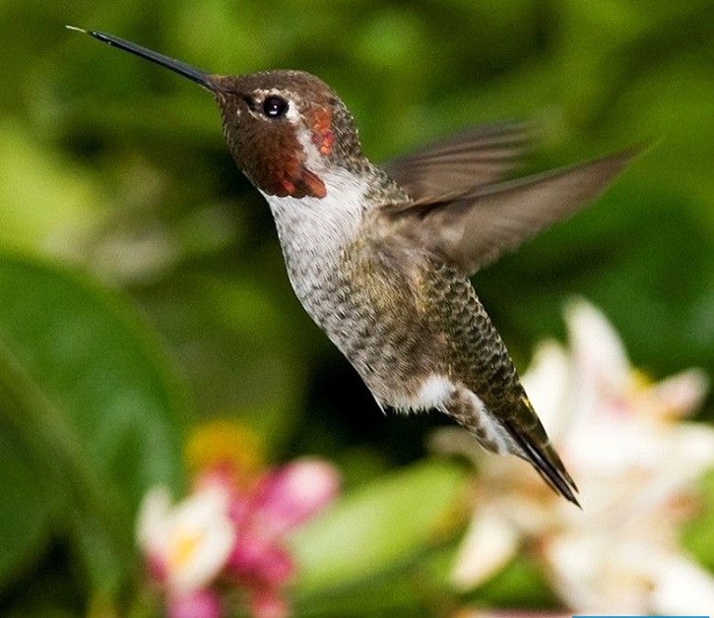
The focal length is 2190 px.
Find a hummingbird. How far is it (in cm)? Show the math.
Position in the image: (399, 247)
Edge pixels: (72, 27), (576, 503)
Size in pixels = √((576 − 72)² + (503 − 27)²) = 693 px
Physical size ≈ 9.1 cm
Distance from the camera = focal length × physical size ÷ size in pixels = 2190 × 9.1 ÷ 693 = 28.8 cm
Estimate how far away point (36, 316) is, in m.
0.401
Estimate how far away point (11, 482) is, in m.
0.425
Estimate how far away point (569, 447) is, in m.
0.416
